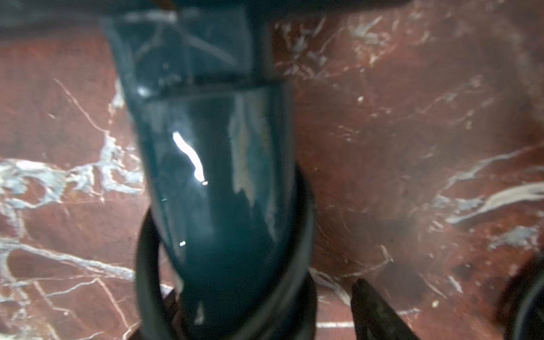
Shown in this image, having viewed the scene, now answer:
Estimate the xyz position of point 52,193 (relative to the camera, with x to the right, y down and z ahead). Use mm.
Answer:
(-93, 9, 97)

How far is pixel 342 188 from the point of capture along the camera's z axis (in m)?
0.087

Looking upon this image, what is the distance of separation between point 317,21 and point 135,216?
0.324 feet

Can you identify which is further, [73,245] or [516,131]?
[73,245]

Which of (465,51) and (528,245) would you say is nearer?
(465,51)

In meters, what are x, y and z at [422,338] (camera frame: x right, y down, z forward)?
(0.071, 0.073, 0.111)

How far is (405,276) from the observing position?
9.9cm

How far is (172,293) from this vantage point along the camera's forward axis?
0.087 meters

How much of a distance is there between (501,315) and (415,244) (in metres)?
0.054

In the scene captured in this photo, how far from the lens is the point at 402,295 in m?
0.103

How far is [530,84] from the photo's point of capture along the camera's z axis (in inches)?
2.81

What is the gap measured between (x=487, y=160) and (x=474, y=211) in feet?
0.062

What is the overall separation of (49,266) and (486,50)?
0.193 meters

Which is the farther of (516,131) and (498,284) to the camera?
(498,284)

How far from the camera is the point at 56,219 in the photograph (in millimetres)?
101

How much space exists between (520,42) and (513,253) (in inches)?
2.91

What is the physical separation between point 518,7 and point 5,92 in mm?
172

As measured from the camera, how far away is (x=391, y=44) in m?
0.070

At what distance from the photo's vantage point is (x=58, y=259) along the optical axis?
0.109m

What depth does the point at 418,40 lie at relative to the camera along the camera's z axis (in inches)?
2.72

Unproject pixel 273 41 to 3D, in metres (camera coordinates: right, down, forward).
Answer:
(0.001, -0.038, 0.072)
